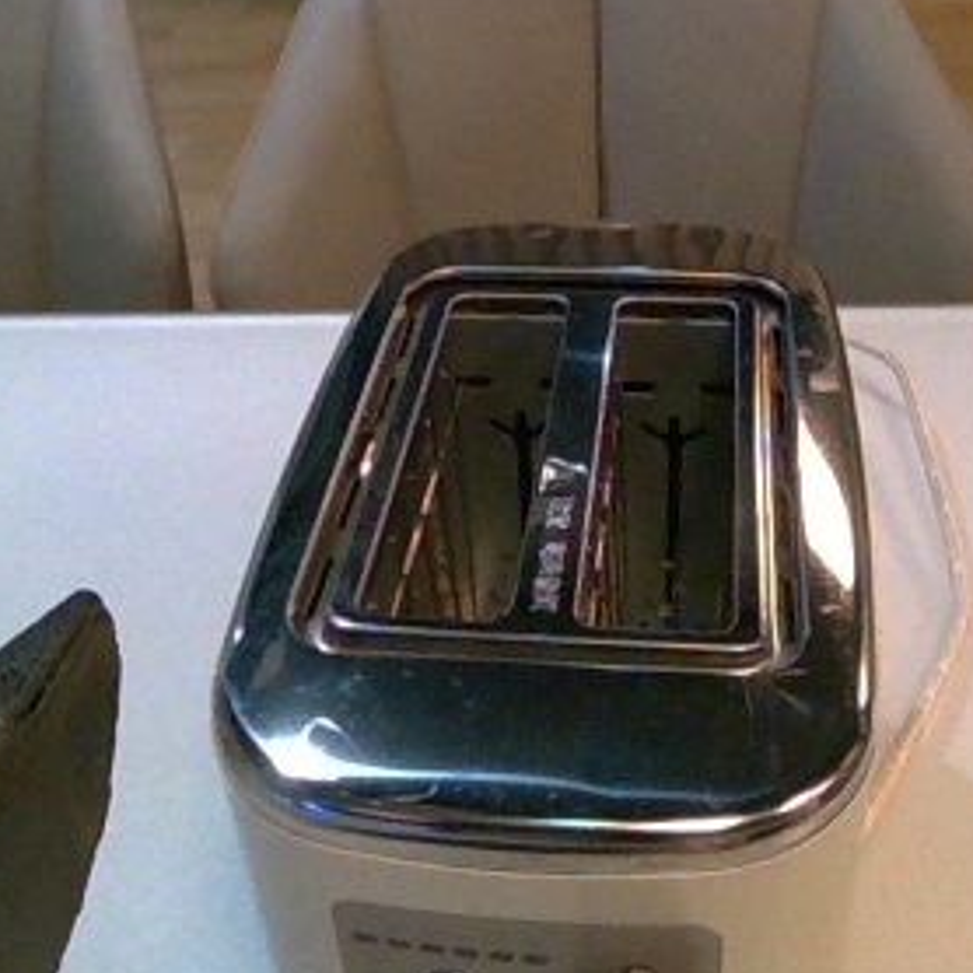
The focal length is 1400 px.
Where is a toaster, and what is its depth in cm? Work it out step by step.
Position in the image: (547, 663)
Opposite edges: (215, 692), (869, 692)
Size in the image = 869 - 215 = 654 px
Physical size ~ 14.4 cm
Distance from the camera = focal length * physical size / size in the image = 1400 * 14.4 / 654 = 30.8 cm
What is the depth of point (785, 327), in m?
0.43
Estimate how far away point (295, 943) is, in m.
0.32
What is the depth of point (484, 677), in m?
0.31
